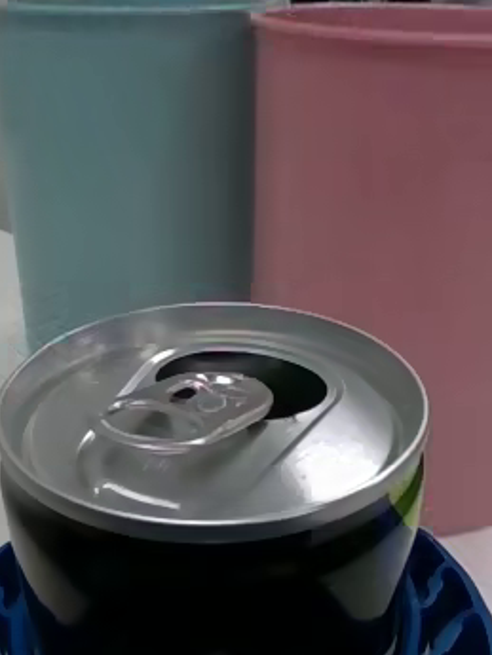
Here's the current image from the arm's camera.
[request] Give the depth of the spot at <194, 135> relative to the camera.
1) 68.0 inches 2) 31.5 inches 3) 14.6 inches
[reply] 3) 14.6 inches
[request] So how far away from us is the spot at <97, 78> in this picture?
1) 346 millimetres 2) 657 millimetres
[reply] 1) 346 millimetres
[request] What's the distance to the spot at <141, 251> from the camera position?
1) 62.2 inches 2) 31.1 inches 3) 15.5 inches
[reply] 3) 15.5 inches
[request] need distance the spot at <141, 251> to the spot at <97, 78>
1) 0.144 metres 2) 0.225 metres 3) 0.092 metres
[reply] 3) 0.092 metres
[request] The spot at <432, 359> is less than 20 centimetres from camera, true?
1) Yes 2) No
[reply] 2) No
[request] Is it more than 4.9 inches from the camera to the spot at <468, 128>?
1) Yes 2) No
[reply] 1) Yes
